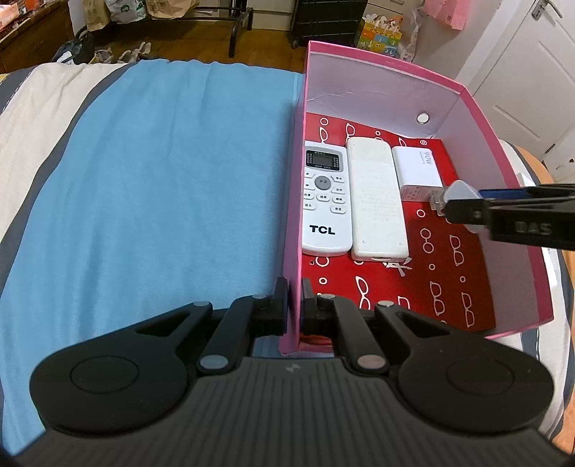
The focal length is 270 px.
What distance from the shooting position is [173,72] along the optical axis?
0.340m

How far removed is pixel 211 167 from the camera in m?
0.266

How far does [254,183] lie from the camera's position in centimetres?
26.4

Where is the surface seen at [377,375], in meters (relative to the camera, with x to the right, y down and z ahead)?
(0.021, 0.037, 0.056)

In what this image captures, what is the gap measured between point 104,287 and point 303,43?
148.4cm

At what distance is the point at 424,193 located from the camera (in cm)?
24.9

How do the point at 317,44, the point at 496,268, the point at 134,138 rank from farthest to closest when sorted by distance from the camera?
the point at 134,138
the point at 317,44
the point at 496,268

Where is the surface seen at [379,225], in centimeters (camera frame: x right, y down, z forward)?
(7.7, 0.0, 22.8)

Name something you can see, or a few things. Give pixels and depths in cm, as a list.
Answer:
- white TCL remote [325, 201]: 23.4 cm
- blue cloth [161, 179]: 24.9 cm
- pink box [395, 61]: 24.5 cm
- plain white remote [377, 201]: 23.9 cm

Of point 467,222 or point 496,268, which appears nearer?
point 467,222

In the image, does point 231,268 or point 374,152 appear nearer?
point 231,268

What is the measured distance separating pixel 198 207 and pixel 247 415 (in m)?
0.221

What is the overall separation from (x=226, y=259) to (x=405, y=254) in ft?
0.509

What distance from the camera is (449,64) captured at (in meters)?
0.993

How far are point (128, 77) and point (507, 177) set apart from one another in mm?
519

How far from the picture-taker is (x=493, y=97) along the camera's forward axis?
973 millimetres

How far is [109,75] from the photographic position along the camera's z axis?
319 millimetres

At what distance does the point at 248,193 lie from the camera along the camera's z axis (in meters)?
0.258
